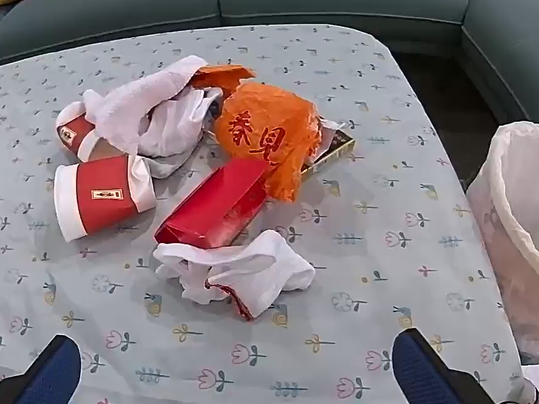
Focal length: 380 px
**Say someone nudges the red paper cup straight toward the middle of the picture. Would it slide left or right?**
right

**Which way should the gripper drift, left or right, to bump into the red paper cup?**
left

